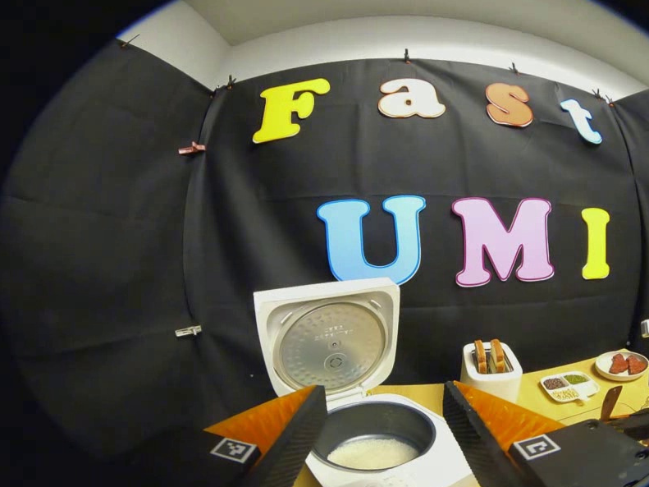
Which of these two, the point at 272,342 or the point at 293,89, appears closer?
the point at 272,342

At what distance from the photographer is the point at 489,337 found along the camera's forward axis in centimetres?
64.8

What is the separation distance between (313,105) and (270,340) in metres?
0.904

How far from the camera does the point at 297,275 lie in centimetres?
82.1

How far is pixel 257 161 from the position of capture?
89.1 cm

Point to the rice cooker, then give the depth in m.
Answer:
[377,436], 0.384 m

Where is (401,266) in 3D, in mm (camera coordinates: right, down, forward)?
(227, 76, 745)

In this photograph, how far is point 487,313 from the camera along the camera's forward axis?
659 mm

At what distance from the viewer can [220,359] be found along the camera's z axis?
2.745ft

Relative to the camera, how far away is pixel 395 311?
423 mm

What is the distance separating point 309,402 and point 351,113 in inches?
37.45

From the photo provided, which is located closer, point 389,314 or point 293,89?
point 389,314

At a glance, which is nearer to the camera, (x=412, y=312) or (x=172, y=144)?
(x=412, y=312)

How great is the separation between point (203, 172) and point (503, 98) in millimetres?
1195

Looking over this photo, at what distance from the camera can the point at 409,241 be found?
0.746 meters

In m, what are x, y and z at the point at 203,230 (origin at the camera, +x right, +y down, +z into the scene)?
(-0.451, -0.063, 0.896)

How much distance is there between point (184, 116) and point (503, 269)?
1344 mm

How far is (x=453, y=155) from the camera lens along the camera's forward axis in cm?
73.4
